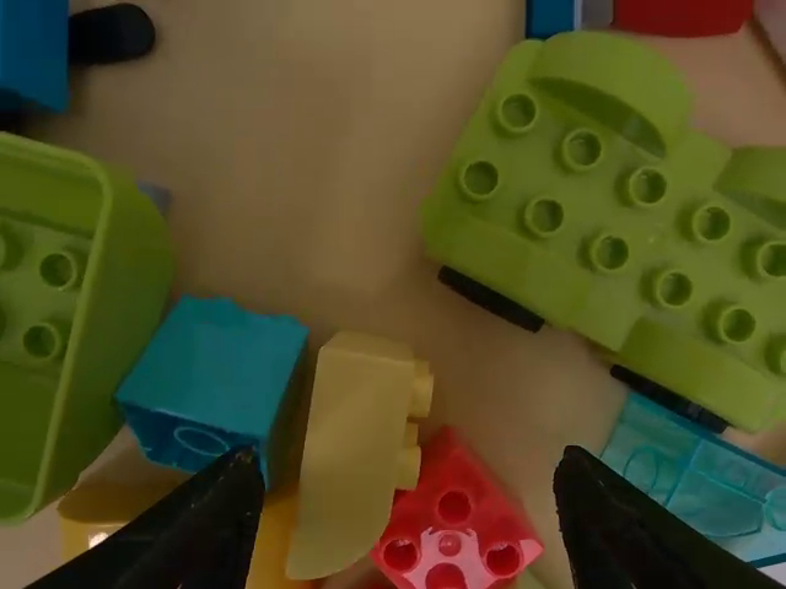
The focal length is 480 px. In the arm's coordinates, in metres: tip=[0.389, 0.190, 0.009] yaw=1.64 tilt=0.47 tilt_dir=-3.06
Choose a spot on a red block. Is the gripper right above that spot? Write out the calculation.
Red block: pixel (456, 522)
Spot straight below the gripper: (406, 467)
Gap right in the image ≈ 0.012 m
Gap up in the image ≈ -0.016 m
Image right, in the arm's axes = (cos(yaw), sin(yaw)) = (cos(1.64), sin(1.64)) = (-0.069, 0.998)
Image up, in the arm's axes = (-sin(yaw), cos(yaw)) = (-0.998, -0.069)
Move = gap right × image right + gap up × image up = 0.012 × (-0.069, 0.998) + (-0.016) × (-0.998, -0.069) = (0.015, 0.013) m
Target = tip + move = (0.389, 0.190) + (0.015, 0.013) = (0.404, 0.203) m
Distance to move = √(0.015² + 0.013²) = 0.01985 m
Lined up (within 0.02 m)? 0.01985 < 0.02, so yes
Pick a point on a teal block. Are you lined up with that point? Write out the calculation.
Teal block: pixel (214, 374)
Spot straight below the gripper: (406, 467)
Gap right in the image ≈ -0.043 m
Gap up in the image ≈ 0.018 m
Image right, in the arm's axes = (cos(yaw), sin(yaw)) = (cos(1.64), sin(1.64)) = (-0.069, 0.998)
Image up, in the arm's axes = (-sin(yaw), cos(yaw)) = (-0.998, -0.069)
Move = gap right × image right + gap up × image up = -0.043 × (-0.069, 0.998) + 0.018 × (-0.998, -0.069) = (-0.015, -0.044) m
Target = tip + move = (0.389, 0.190) + (-0.015, -0.044) = (0.374, 0.146) m
Distance to move = √((-0.015)² + (-0.044)²) = 0.046 m
Lined up (within 0.02 m)? 0.046 ≥ 0.02, so no
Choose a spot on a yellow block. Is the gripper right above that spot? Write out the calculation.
Yellow block: pixel (350, 453)
Spot straight below the gripper: (406, 467)
Gap right in the image ≈ -0.011 m
Gap up in the image ≈ 0.003 m
Image right, in the arm's axes = (cos(yaw), sin(yaw)) = (cos(1.64), sin(1.64)) = (-0.069, 0.998)
Image up, in the arm's axes = (-sin(yaw), cos(yaw)) = (-0.998, -0.069)
Move = gap right × image right + gap up × image up = -0.011 × (-0.069, 0.998) + 0.003 × (-0.998, -0.069) = (-0.002, -0.011) m
Target = tip + move = (0.389, 0.190) + (-0.002, -0.011) = (0.387, 0.179) m
Distance to move = √((-0.002)² + (-0.011)²) = 0.011 m
Lined up (within 0.02 m)? 0.011 < 0.02, so yes
